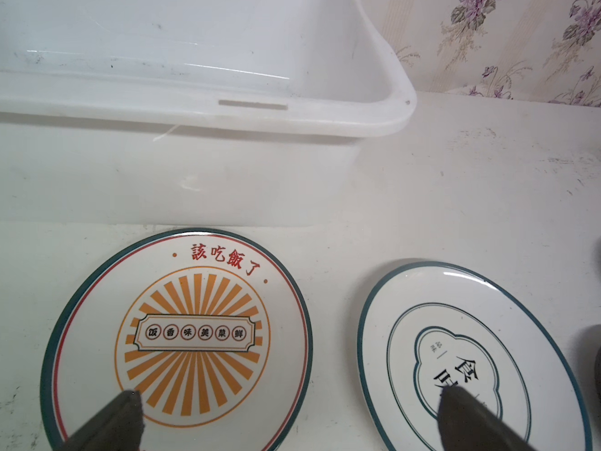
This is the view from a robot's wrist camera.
Is the left half of the image free of the part of the sunburst plate near (193, 330)?
Answer: no
Compared with the spot now at the image centre, does the sunburst plate near (193, 330) slip out of the picture earlier or later when the camera turns left?
Answer: later
